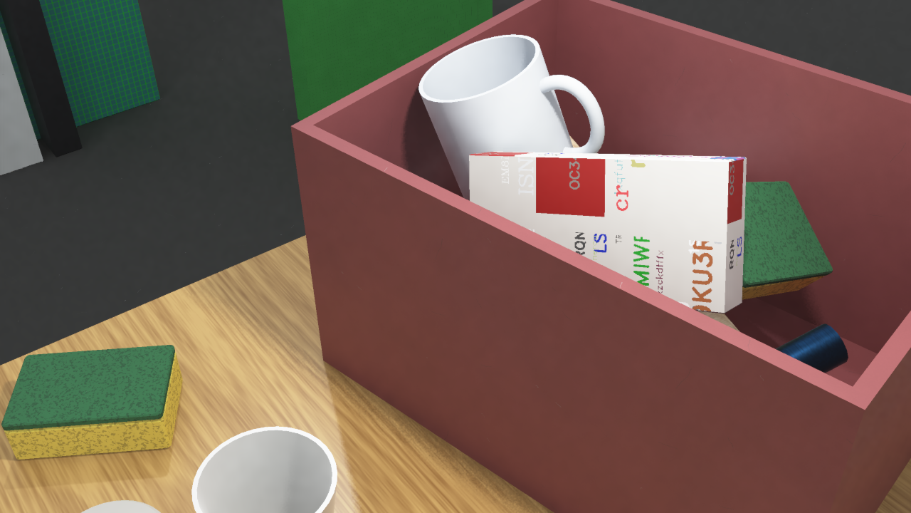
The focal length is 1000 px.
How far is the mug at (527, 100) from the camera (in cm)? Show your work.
True size: about 10.6 cm
Edge pixels: (437, 134), (578, 81)
Size in the image = sqrt((578 - 437)^2 + (134 - 81)^2) = 151 px
Depth = focal length * true size / size in the image = 1000 * 10.6 / 151 = 70.2 cm
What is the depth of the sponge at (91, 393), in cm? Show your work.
True size: about 8.0 cm
Edge pixels: (88, 351), (96, 452)
Size in the image = sqrt((96 - 88)^2 + (452 - 351)^2) = 101 px
Depth = focal length * true size / size in the image = 1000 * 8.0 / 101 = 79.2 cm
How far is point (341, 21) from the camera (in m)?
2.513
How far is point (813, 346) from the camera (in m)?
0.608
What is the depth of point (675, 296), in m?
0.607
